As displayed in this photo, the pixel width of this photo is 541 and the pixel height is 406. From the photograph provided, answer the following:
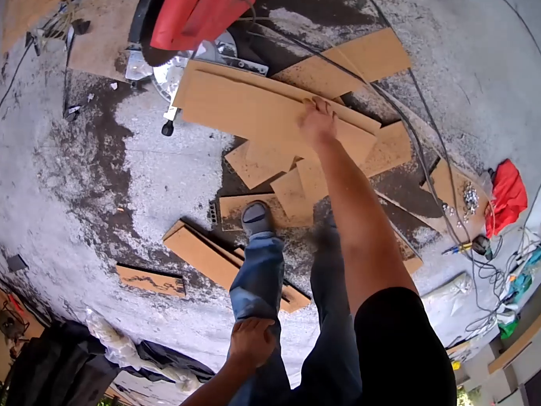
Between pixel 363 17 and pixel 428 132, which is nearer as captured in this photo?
pixel 363 17

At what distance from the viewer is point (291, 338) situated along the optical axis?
1430 millimetres

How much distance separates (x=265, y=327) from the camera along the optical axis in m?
0.540

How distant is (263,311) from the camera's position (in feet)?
1.997

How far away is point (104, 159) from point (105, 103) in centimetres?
25.0

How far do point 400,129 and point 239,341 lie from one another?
801 mm

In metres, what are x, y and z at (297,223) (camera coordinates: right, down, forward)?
(0.105, 0.079, 0.954)

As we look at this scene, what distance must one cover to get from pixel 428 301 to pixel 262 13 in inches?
67.74

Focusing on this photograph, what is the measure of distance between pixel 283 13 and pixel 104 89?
28.34 inches

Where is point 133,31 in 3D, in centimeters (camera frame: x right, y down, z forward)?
(-22.0, -28.3, 27.7)

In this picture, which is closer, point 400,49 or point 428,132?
point 400,49

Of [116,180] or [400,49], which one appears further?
[116,180]

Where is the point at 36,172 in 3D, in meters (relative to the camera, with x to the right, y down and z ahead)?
(-1.350, -0.179, 0.898)

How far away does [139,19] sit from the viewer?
26.2cm

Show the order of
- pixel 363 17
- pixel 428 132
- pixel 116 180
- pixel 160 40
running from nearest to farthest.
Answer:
1. pixel 160 40
2. pixel 363 17
3. pixel 428 132
4. pixel 116 180

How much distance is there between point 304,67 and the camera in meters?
0.660

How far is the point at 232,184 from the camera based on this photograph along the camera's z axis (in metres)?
0.886

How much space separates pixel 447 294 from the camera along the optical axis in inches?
46.29

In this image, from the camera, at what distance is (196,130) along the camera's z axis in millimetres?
787

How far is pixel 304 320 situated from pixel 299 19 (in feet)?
4.835

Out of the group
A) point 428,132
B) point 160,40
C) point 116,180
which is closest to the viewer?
point 160,40

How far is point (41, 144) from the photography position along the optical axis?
815 millimetres

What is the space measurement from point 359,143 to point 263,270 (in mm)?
511
